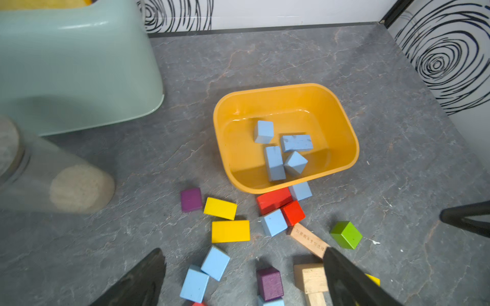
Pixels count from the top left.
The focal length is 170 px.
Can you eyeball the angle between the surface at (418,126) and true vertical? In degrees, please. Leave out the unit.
90
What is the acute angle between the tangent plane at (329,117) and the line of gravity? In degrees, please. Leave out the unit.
8
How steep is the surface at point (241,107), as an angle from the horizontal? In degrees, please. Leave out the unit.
83
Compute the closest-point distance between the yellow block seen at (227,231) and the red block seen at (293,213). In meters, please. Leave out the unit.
0.056
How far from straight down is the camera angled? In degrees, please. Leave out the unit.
24
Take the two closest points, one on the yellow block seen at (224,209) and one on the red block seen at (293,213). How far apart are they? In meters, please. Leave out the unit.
0.074
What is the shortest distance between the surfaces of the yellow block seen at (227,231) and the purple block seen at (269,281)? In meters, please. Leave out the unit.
0.043
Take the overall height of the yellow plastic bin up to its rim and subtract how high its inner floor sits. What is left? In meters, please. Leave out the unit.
0.062
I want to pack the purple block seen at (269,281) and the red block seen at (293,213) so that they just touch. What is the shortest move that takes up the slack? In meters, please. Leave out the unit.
0.062
